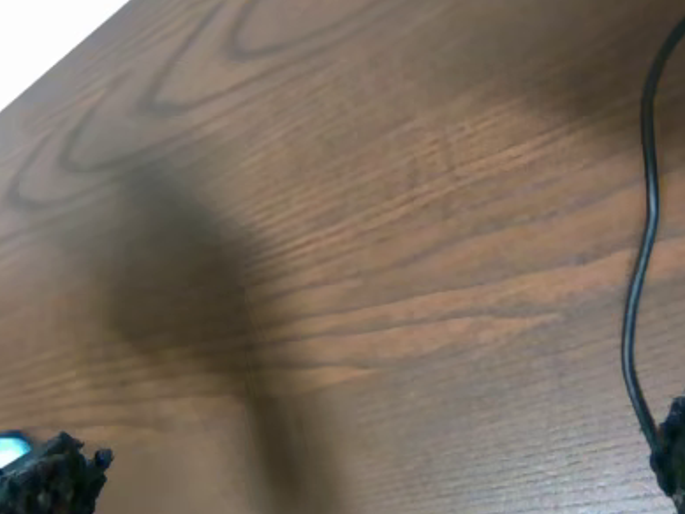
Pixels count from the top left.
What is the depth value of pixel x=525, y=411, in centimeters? ~27.0 cm
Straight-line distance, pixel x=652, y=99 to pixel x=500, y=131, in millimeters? ~70 mm
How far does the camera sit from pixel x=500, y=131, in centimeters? ~29.4 cm
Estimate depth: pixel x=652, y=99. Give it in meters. ~0.257 m
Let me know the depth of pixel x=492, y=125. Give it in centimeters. ~29.6 cm
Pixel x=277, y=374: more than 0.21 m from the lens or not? yes
